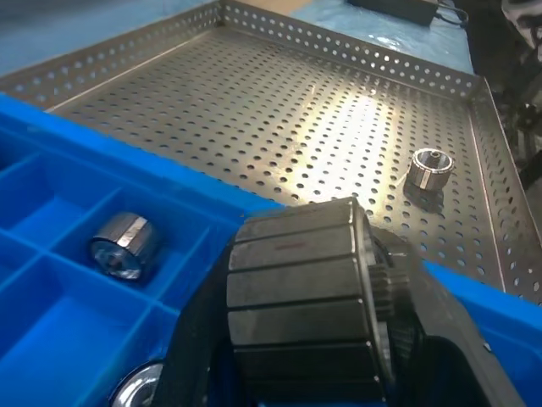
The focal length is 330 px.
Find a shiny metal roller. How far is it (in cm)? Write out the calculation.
Pixel: (432, 165)
Endpoints: (411, 163), (450, 176)
Size in the image = √((450 − 411)² + (176 − 163)²) = 41 px
Physical size ≈ 3.5 cm
Depth = focal length × physical size ÷ size in the image = 330 × 3.5 ÷ 41 = 28.2 cm
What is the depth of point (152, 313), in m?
0.142
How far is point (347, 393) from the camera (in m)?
0.061
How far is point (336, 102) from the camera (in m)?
0.395
